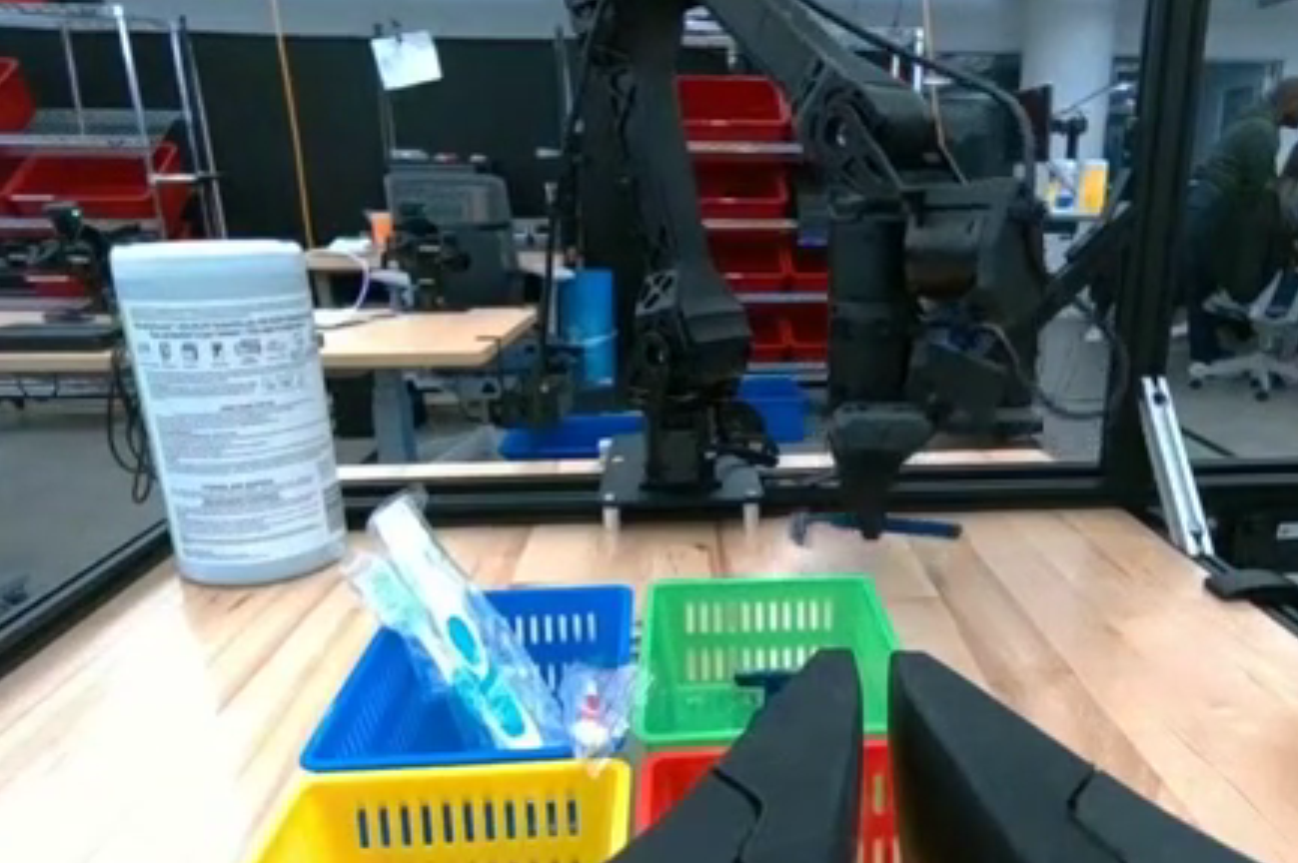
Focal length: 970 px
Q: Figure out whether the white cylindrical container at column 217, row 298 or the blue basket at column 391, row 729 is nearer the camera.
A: The blue basket.
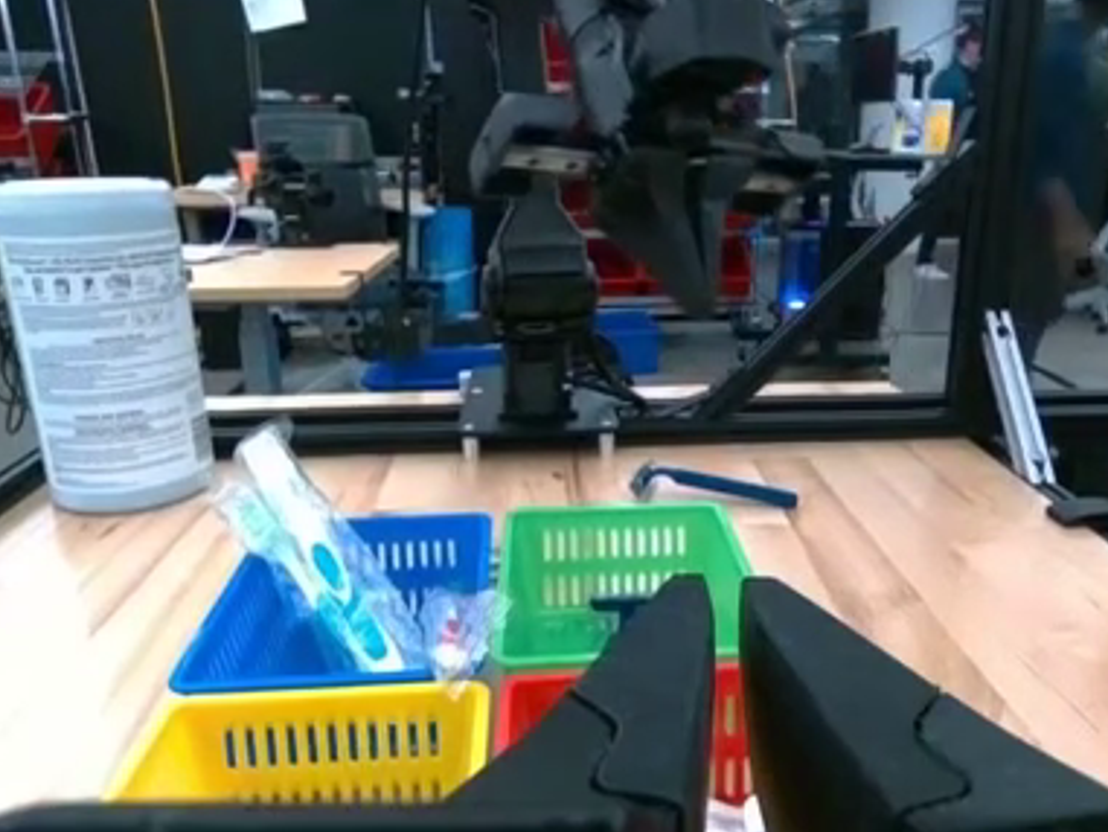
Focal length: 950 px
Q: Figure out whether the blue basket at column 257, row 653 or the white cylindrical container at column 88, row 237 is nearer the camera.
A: The blue basket.
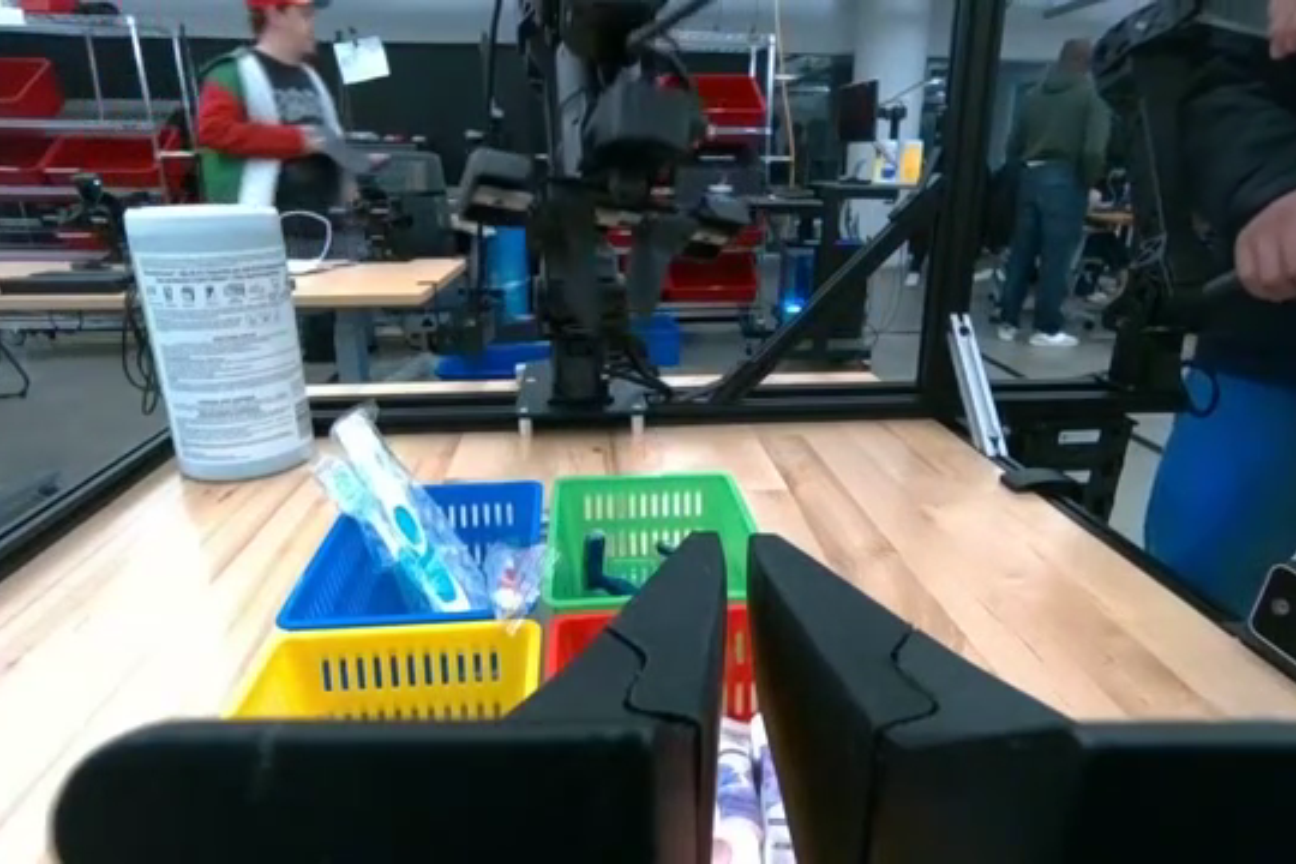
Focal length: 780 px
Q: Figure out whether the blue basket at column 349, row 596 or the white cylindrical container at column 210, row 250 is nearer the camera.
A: The blue basket.
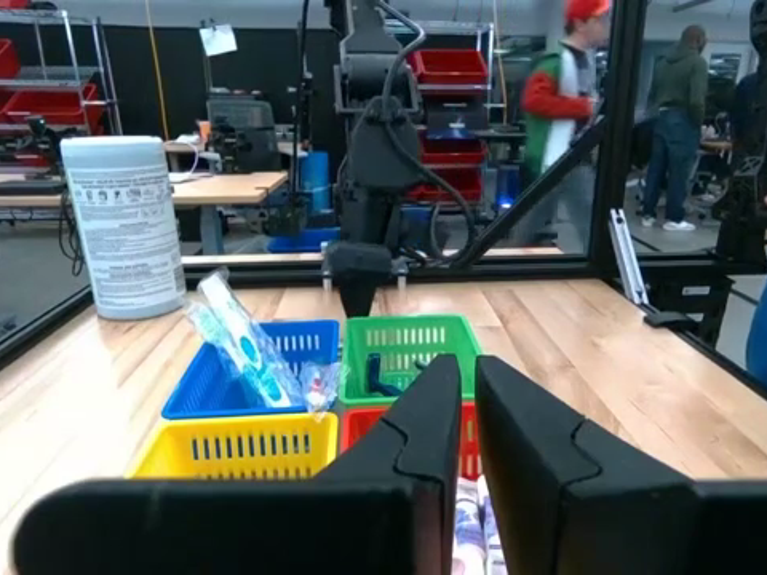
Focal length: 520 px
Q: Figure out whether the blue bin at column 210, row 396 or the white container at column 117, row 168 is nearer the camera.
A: The blue bin.
